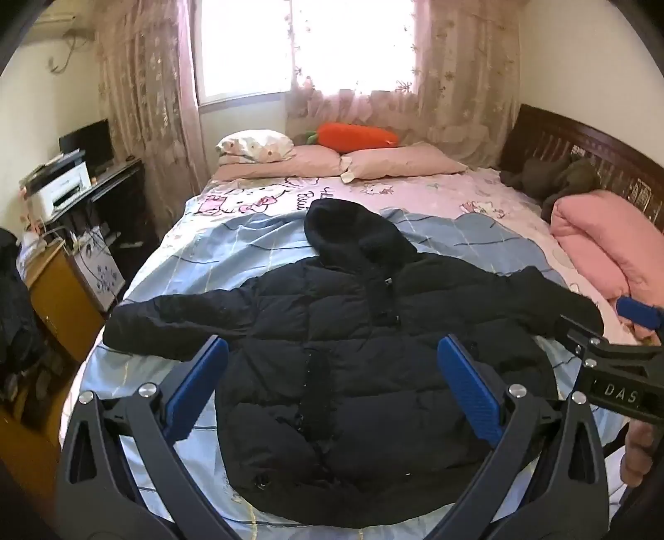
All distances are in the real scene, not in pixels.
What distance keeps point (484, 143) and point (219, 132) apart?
1595 millimetres

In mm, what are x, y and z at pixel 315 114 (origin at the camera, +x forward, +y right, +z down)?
(1103, -82, -735)

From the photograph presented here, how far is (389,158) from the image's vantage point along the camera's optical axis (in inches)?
37.64

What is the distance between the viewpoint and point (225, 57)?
1.08m

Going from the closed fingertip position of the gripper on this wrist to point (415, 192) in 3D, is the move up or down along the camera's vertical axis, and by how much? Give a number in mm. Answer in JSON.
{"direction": "up", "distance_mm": 280}

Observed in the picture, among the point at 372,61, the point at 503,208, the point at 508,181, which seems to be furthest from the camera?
the point at 372,61

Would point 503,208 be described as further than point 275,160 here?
No

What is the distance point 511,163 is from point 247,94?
1.67 metres

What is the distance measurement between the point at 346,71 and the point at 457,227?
1.14m

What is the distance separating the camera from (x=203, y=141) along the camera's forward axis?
139.4cm

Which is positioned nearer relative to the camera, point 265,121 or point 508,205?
point 508,205

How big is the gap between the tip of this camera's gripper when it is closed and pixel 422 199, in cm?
76.8

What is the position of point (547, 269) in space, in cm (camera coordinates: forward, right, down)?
(52.3, 60.3, 1.5)

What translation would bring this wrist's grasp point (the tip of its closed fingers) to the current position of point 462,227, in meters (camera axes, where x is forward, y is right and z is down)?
(0.528, 0.373, -0.140)

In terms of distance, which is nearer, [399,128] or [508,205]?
[508,205]

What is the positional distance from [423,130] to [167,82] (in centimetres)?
161.6

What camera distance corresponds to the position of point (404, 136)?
122.6 centimetres

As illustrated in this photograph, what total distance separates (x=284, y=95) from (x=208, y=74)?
54.0cm

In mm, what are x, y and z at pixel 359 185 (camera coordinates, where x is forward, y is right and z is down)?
(864, 97, -275)

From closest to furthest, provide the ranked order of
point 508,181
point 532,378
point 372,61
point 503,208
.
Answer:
point 532,378
point 503,208
point 508,181
point 372,61

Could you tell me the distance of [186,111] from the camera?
119.1cm

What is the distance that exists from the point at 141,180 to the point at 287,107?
1182 mm

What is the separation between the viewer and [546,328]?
35.9 cm

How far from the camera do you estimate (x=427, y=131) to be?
1.20 metres

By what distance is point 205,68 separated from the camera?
3.580 feet

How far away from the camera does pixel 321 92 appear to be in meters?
1.22

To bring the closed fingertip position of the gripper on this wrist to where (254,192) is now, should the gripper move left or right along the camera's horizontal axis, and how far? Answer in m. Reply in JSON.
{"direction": "left", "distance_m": 0.276}
